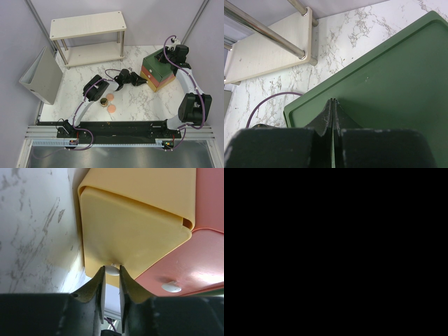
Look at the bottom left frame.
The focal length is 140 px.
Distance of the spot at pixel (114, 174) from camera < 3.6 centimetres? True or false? False
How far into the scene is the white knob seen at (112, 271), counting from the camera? I'd say 14.4 centimetres.
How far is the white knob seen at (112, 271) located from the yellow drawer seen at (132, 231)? roughly 6.1 centimetres
